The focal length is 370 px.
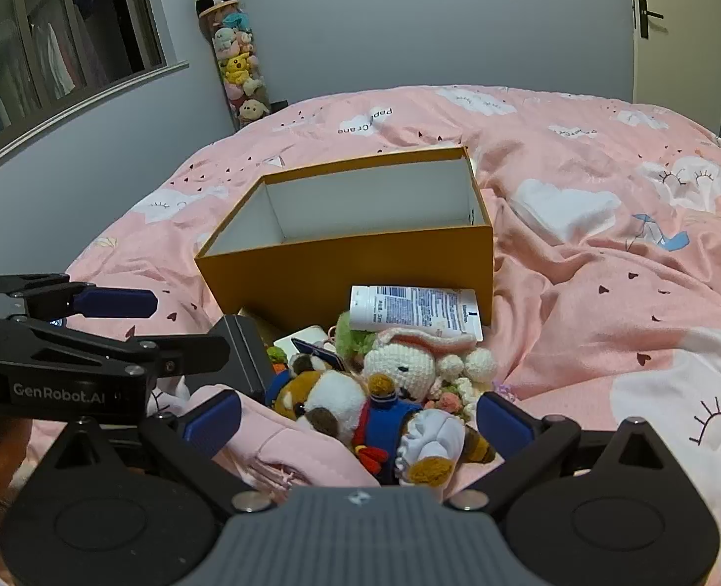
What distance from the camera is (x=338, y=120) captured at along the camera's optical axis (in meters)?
0.990

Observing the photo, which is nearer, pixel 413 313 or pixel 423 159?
pixel 413 313

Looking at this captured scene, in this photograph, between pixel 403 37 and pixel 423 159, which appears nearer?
pixel 423 159

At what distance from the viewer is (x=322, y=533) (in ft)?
0.144

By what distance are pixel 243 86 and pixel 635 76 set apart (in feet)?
7.990

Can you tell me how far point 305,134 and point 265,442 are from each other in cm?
96.3

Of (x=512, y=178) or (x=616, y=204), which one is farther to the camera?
(x=512, y=178)

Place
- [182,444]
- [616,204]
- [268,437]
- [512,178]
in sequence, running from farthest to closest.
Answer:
[512,178], [616,204], [268,437], [182,444]

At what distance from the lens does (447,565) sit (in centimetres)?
3.7

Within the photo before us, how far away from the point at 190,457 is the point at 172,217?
26.49 inches

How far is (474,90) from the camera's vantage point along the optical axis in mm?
1050

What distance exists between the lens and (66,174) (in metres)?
1.134

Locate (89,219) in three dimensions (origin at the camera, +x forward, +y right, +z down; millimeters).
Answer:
(1284, -1186, -334)

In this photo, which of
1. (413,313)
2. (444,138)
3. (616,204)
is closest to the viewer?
(413,313)

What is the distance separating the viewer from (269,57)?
6.573 ft

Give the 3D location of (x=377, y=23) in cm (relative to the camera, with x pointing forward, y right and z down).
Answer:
(175.7, 9.6, -159.3)

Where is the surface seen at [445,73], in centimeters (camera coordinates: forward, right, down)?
(186.7, 49.6, -129.6)

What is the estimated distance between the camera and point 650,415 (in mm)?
156

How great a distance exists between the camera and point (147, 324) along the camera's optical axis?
0.318 m

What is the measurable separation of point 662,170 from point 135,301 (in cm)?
79.6

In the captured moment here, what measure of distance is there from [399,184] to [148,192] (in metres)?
1.621

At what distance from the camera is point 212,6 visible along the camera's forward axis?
165.1 centimetres

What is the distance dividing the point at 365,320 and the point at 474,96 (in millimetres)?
991
